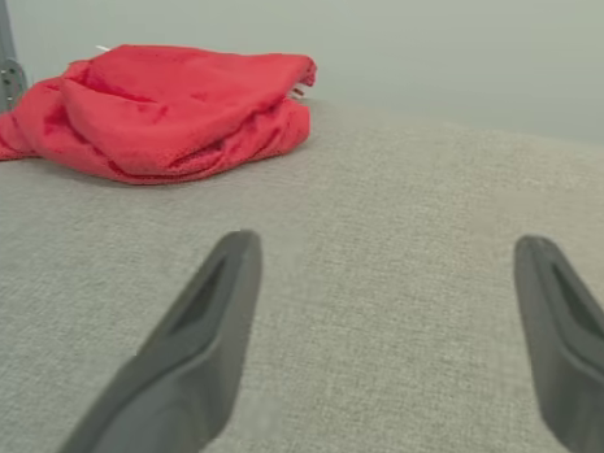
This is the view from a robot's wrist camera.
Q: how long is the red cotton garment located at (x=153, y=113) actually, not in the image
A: 18.8 centimetres
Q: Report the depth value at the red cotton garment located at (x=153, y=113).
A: 39.3 centimetres
